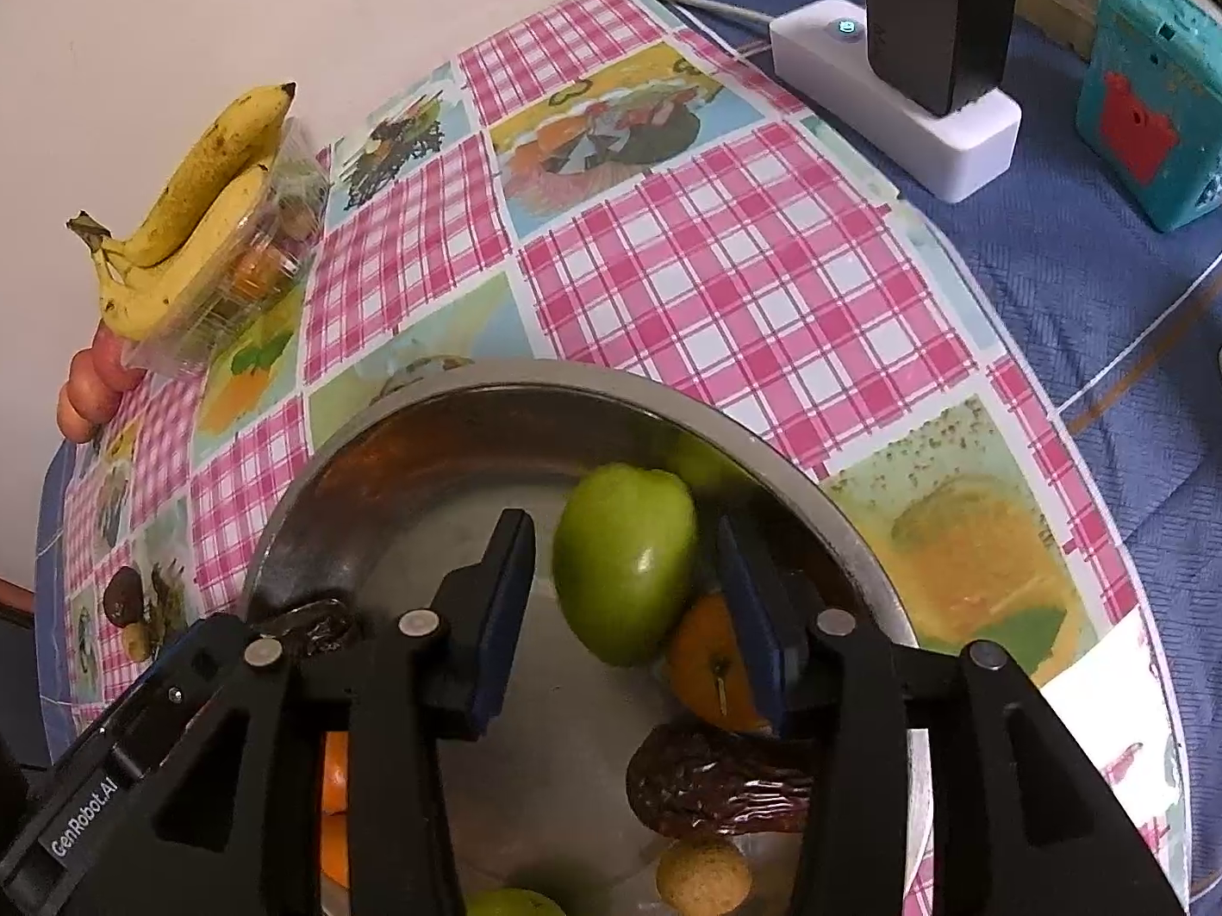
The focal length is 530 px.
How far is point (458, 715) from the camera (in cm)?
6.2
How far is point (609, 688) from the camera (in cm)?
13.8
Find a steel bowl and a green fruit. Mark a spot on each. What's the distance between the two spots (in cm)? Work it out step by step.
Steel bowl: at (401, 501), depth ≈ 17.6 cm
Green fruit: at (626, 532), depth ≈ 11.3 cm
Offset across the image ≈ 8.1 cm
Depth offset = 17.6 - 11.3 = 6.3 cm
Distance = √(offset across the image² + depth offset²) = √(8.1² + 6.3²) = 10.3 cm
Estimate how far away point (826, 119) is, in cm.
19.4
